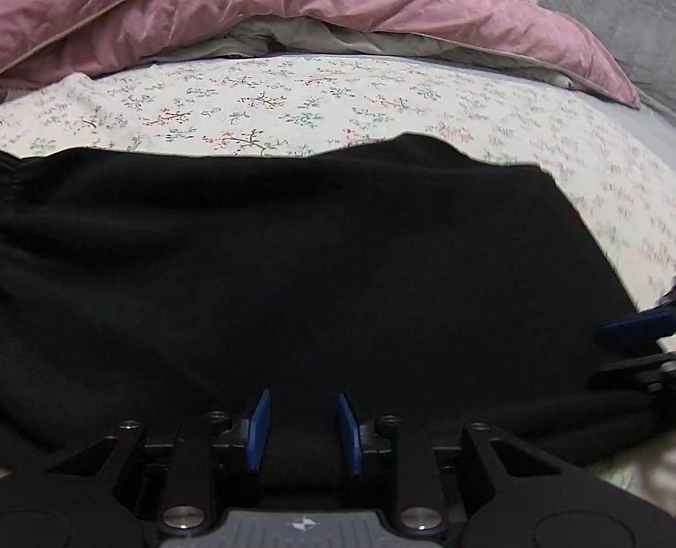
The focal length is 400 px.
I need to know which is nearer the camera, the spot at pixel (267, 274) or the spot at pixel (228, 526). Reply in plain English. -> Between the spot at pixel (267, 274) and the spot at pixel (228, 526), the one more in the foreground is the spot at pixel (228, 526).
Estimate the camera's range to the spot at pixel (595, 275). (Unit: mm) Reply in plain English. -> The spot at pixel (595, 275) lies at roughly 216 mm from the camera.
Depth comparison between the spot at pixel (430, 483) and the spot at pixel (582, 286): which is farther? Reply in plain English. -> Of the spot at pixel (430, 483) and the spot at pixel (582, 286), the more distant from the viewpoint is the spot at pixel (582, 286).
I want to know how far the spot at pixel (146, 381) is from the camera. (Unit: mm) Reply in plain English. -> The distance from the camera to the spot at pixel (146, 381) is 138 mm.
